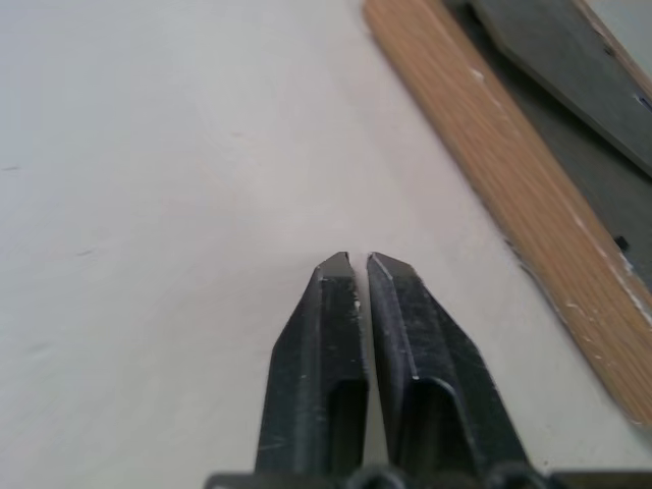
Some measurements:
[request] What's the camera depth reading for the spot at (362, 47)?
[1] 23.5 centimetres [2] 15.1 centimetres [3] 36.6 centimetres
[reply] [2] 15.1 centimetres
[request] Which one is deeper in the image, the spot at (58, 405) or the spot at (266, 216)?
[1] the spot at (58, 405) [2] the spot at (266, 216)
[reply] [2] the spot at (266, 216)
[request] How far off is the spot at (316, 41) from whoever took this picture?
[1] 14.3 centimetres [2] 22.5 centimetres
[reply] [1] 14.3 centimetres
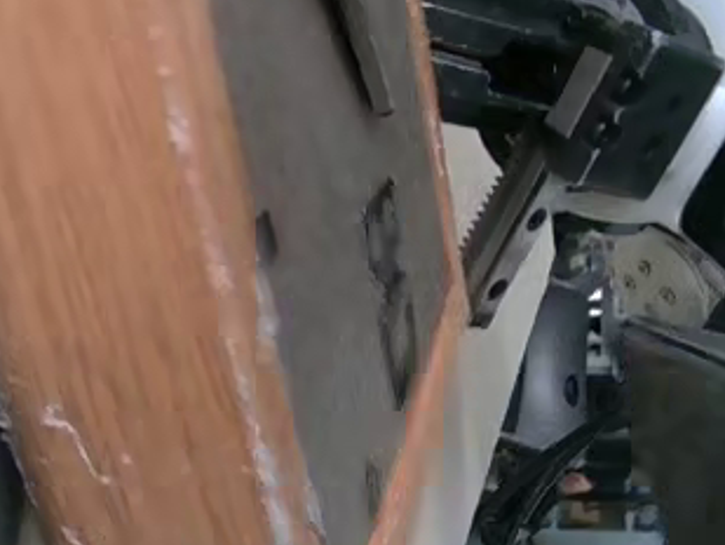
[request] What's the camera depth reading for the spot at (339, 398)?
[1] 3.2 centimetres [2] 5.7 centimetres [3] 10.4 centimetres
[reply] [3] 10.4 centimetres
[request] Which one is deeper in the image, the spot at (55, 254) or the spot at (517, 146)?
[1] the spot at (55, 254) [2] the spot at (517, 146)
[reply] [2] the spot at (517, 146)
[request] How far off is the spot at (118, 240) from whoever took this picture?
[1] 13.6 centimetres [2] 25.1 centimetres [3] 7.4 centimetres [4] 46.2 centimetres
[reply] [3] 7.4 centimetres
